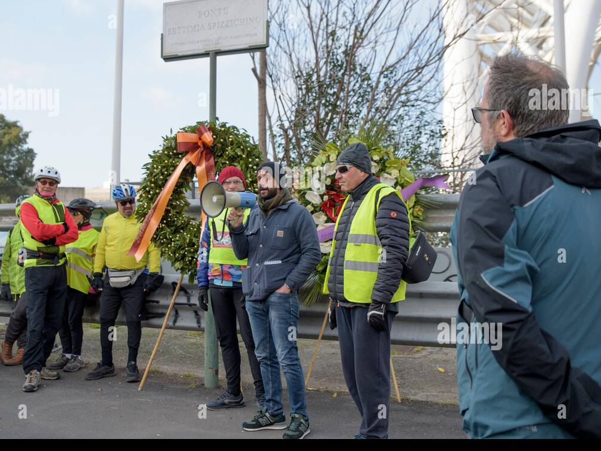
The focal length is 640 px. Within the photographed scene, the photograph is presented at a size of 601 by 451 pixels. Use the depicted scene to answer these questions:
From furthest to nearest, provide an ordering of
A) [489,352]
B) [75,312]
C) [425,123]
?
[425,123] → [75,312] → [489,352]

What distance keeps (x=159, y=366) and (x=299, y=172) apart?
3023mm

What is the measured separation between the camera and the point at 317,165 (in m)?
6.82

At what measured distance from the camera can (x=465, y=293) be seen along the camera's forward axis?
221cm

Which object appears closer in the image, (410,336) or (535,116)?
(535,116)

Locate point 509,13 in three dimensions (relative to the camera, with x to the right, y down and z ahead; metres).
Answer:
(5.64, -5.73, 17.19)

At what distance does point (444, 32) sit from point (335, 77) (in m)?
1.96

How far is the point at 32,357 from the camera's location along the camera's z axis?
682 cm

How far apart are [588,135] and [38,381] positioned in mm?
6183

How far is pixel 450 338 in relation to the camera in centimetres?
603

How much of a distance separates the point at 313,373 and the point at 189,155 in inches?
114

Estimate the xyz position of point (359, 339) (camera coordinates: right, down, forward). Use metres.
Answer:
(0.43, 0.83, 4.69)

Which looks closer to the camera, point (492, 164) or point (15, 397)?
point (492, 164)

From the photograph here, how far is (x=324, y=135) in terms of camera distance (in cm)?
1028

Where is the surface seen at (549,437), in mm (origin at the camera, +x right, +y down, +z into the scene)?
(783, 667, 2044)

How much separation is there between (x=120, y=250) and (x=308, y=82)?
4.51 m

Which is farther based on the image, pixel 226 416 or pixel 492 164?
pixel 226 416

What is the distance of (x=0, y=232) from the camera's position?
12.2 metres

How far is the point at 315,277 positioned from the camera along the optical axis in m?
6.46

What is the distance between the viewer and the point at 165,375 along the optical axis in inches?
292

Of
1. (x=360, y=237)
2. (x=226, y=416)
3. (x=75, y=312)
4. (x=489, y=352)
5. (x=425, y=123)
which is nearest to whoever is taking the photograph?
(x=489, y=352)

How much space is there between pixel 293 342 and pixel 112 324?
9.68 feet

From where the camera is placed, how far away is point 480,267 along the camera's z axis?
6.64ft
